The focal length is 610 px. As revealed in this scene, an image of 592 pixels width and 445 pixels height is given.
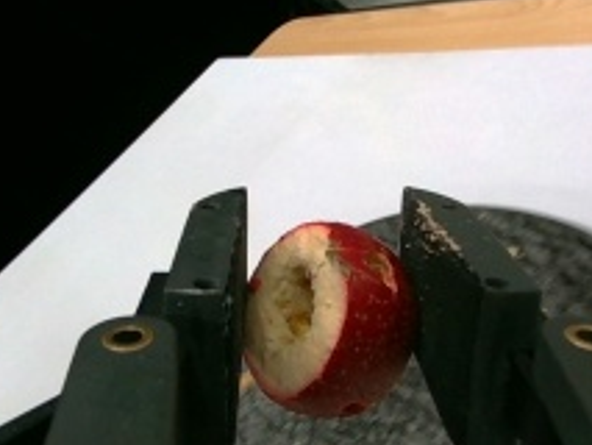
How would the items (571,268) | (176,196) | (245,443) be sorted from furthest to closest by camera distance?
(176,196), (245,443), (571,268)

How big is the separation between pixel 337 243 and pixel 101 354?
3.7cm

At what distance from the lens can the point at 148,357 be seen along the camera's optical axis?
6.4 cm

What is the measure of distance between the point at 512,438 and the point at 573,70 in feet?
1.00

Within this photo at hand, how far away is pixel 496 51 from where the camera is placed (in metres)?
0.38

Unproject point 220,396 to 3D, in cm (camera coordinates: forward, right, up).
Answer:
(7.5, -0.9, -2.1)

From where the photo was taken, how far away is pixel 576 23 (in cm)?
39.1

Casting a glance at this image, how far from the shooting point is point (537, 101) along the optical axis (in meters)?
0.33

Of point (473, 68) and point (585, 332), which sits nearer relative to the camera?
point (585, 332)

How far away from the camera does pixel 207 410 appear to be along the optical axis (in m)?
0.07

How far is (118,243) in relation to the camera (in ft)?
1.48

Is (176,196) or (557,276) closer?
(557,276)

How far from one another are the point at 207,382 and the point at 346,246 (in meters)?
0.03

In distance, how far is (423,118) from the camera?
0.37m

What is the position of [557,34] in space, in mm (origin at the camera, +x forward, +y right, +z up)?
(392, 170, 123)

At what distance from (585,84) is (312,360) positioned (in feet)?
0.97

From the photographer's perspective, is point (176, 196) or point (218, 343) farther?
point (176, 196)

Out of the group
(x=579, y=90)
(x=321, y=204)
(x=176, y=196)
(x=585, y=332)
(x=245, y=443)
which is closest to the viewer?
(x=585, y=332)

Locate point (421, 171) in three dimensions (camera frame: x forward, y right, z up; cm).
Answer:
(34.0, 7.0, 2.9)

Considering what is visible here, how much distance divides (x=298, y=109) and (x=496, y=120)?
0.540 feet

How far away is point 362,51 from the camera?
0.50 meters

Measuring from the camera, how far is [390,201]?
335 millimetres
